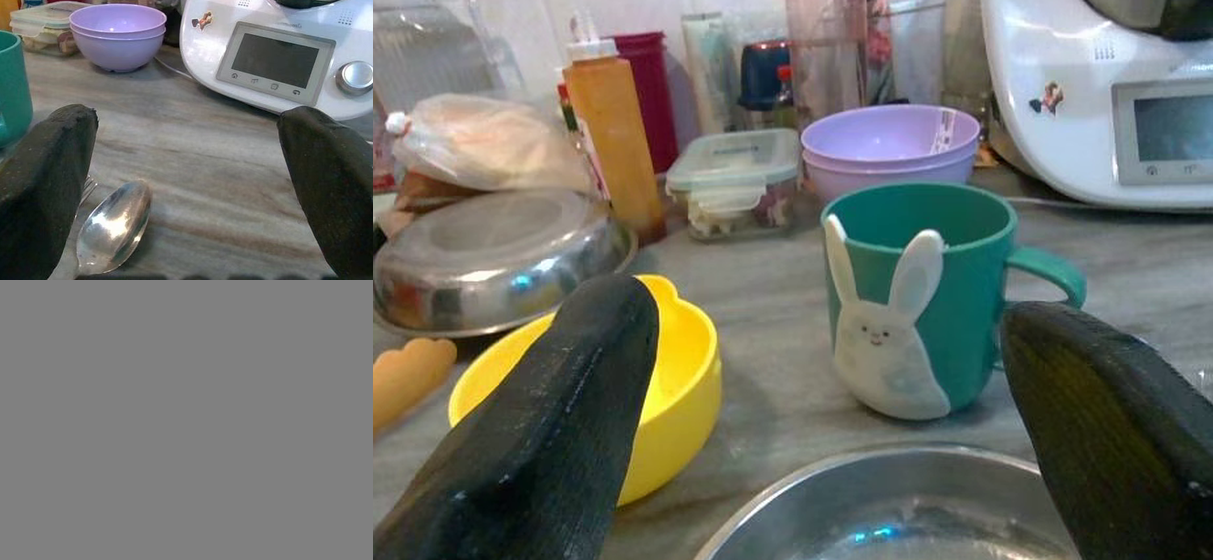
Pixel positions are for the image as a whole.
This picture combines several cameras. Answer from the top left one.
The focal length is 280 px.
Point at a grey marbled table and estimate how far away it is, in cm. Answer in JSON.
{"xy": [215, 148], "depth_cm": 28.8}
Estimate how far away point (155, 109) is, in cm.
34.5
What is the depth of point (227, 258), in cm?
18.7
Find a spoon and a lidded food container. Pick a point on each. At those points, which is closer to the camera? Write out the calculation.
Spoon: pixel (113, 228), depth ~ 18.0 cm
Lidded food container: pixel (48, 26), depth ~ 42.7 cm
Depths: 18.0 < 42.7
Closer: spoon
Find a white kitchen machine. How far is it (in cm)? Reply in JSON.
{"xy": [284, 36], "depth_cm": 34.0}
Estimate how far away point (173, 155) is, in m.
0.273
